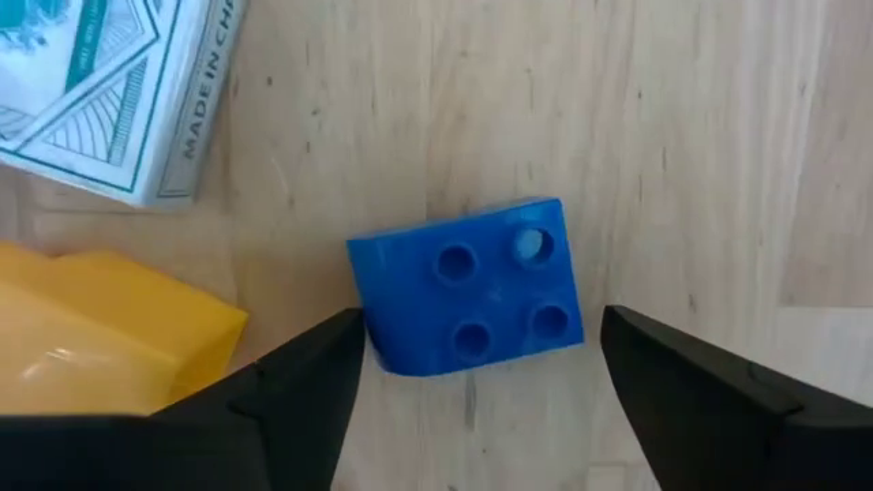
(1) The white-and-teal card box at (109, 82) is the goal: which vertical direction on screen gets the yellow brick at (109, 341) there?
Solution: Up.
(2) Does the small blue brick at (471, 285) have a width larger than 10 mm?
Solution: Yes.
(3) Toward the white-and-teal card box at (109, 82), does the small blue brick at (471, 285) need to move up or down in the image?
Solution: Up.
(4) In the photo, does the white-and-teal card box at (109, 82) lie right or left of the small blue brick at (471, 285)?
Solution: Left.
(5) Measured against the small blue brick at (471, 285), does the yellow brick at (109, 341) sit left or right in the frame?
Solution: Left.
